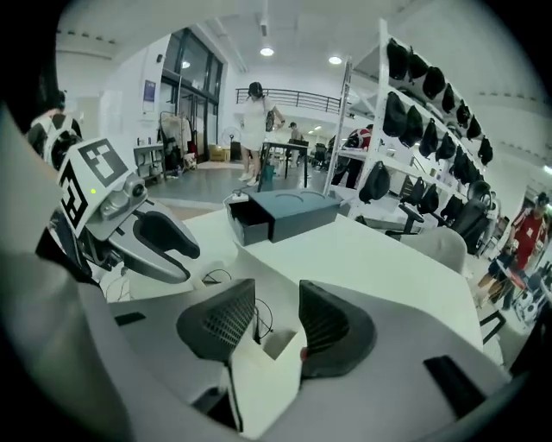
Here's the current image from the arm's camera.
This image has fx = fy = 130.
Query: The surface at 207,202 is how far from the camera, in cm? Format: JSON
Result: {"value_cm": 158.6}
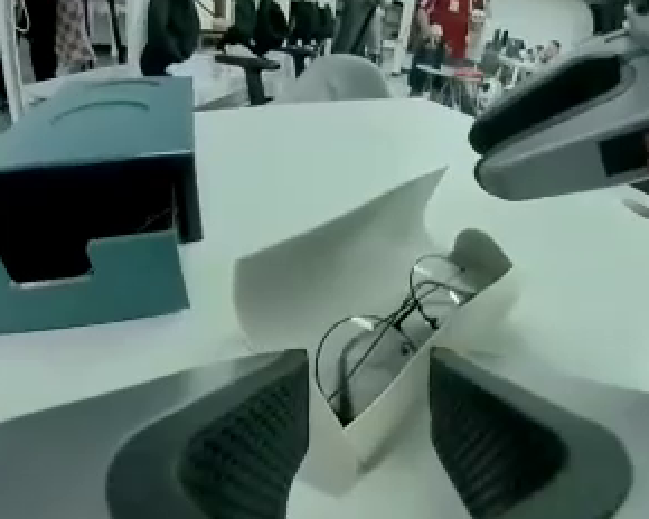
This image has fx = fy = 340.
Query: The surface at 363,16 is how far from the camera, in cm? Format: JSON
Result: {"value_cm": 97.3}
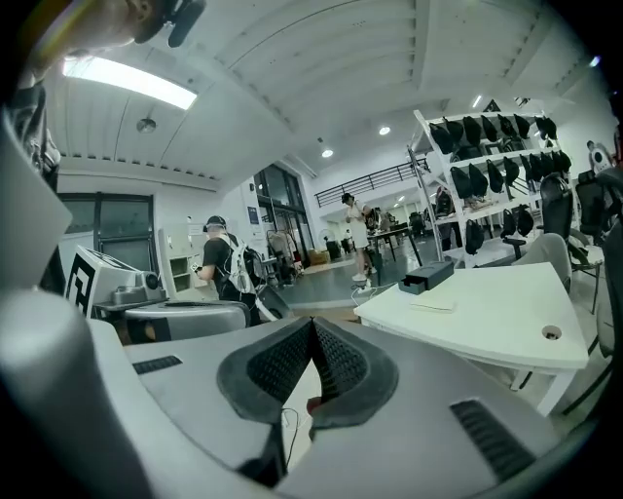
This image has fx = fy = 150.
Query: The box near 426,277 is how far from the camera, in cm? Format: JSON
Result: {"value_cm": 58.2}
